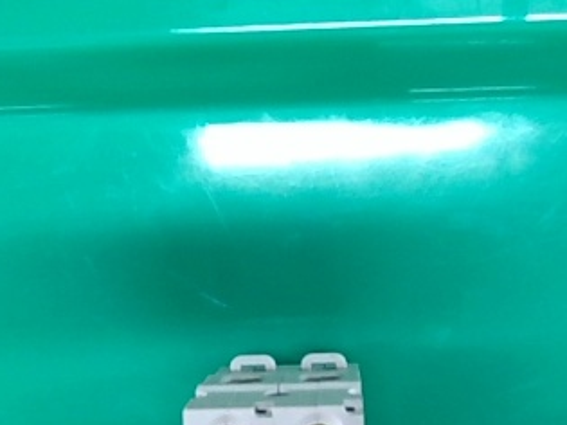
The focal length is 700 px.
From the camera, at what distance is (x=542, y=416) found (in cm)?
17.9

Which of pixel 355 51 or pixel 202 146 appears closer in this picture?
pixel 355 51

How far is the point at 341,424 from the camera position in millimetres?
135

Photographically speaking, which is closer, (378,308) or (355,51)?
(355,51)

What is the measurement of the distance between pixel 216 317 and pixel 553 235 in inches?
3.57

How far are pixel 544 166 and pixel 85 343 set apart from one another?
0.424 ft

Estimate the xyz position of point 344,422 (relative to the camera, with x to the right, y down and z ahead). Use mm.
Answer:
(12, 42, 135)

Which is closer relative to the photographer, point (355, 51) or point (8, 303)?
point (355, 51)

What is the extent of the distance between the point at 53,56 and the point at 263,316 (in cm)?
8.0

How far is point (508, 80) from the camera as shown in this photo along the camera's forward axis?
17.2 cm

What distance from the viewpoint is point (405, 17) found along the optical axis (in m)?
0.150

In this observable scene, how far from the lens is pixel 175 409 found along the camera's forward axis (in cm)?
18.6

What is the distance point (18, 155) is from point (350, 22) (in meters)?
0.093

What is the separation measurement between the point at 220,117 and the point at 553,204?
0.290ft

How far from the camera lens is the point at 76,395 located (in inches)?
7.40

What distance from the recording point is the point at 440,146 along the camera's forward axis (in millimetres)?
179

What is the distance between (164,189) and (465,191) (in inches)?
3.05

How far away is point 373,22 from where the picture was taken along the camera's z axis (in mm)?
151

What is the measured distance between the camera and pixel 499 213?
178 mm

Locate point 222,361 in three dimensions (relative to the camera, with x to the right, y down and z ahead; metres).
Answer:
(-0.016, 0.040, 0.185)

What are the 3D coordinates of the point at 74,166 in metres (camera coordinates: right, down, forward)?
(-0.054, -0.011, 0.186)
